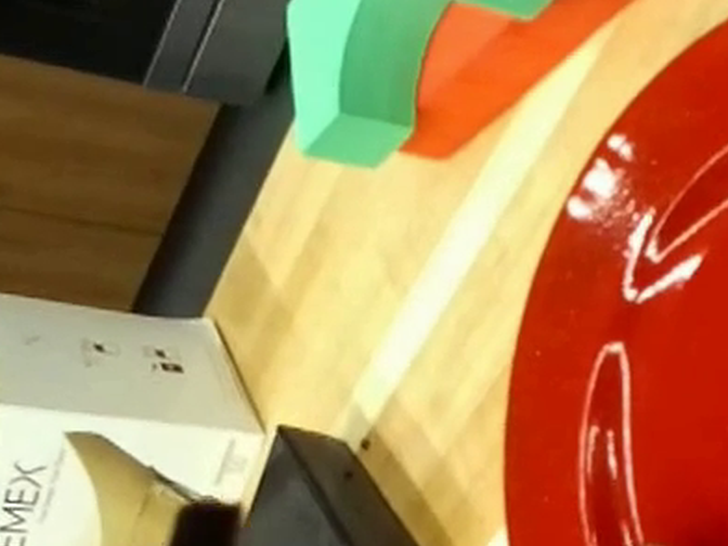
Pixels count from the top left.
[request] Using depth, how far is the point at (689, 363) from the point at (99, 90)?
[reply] ~292.2 cm
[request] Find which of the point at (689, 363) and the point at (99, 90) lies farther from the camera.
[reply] Farther: the point at (99, 90)
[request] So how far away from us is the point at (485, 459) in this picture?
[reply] Depth: 55.3 cm.
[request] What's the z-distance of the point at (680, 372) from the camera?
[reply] About 45.2 cm from the camera.
